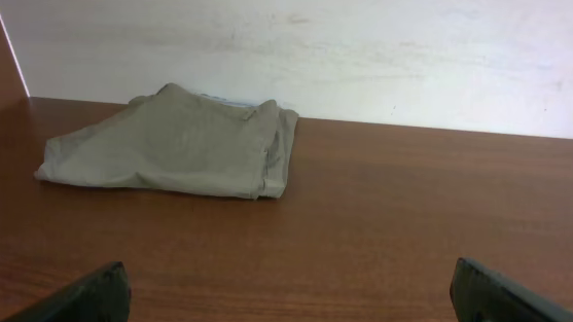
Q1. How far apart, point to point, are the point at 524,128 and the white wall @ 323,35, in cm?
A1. Approximately 42.4 centimeters.

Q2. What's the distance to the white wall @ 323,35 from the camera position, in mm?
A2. Depth: 584 millimeters.

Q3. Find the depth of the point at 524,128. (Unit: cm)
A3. Roughly 62.6 centimeters.

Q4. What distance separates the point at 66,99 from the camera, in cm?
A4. About 70.2 centimeters.

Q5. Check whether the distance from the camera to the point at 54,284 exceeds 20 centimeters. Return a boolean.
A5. true

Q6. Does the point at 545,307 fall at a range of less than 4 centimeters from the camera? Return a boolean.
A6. false

